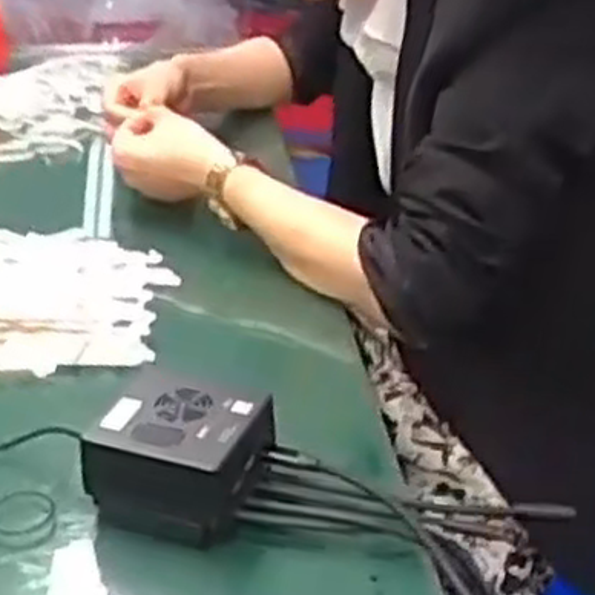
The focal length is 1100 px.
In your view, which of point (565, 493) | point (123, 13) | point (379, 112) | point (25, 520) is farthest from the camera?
point (123, 13)

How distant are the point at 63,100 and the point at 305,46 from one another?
0.25 m

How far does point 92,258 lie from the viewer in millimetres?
763

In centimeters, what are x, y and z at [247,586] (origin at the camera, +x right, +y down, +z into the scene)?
(-2.4, 14.0, 53.6)

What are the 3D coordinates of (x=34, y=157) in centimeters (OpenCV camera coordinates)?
(-23.8, -12.7, 100.9)

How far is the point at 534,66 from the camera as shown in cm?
75.1

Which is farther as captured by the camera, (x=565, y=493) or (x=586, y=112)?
(x=565, y=493)

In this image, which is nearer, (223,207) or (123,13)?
(223,207)

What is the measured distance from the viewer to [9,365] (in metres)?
0.69

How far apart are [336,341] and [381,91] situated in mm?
224

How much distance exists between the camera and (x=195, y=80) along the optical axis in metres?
1.01

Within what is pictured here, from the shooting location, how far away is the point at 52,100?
1108 millimetres

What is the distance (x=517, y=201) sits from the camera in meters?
0.71

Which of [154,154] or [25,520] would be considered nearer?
[25,520]

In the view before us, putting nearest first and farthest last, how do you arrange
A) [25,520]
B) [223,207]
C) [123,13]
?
[25,520] → [223,207] → [123,13]

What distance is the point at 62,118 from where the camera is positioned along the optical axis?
107.9 cm

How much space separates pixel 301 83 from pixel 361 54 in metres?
0.29

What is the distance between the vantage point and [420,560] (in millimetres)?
539

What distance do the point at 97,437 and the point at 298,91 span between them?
672 millimetres

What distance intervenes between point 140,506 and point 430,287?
262 mm

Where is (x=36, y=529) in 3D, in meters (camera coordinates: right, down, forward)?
(-0.132, 0.117, 0.563)

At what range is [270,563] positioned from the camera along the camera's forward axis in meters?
0.55

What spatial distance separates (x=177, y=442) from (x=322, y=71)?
677mm
